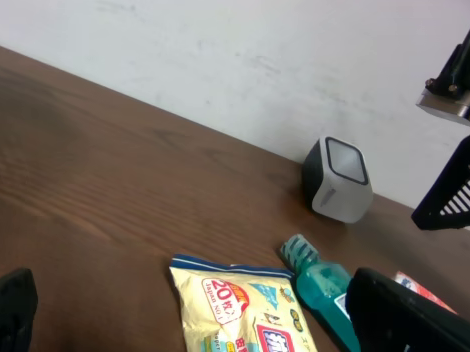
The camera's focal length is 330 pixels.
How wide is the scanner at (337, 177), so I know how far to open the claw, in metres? 0.118 metres
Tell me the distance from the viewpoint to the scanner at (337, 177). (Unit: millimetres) 481 millimetres
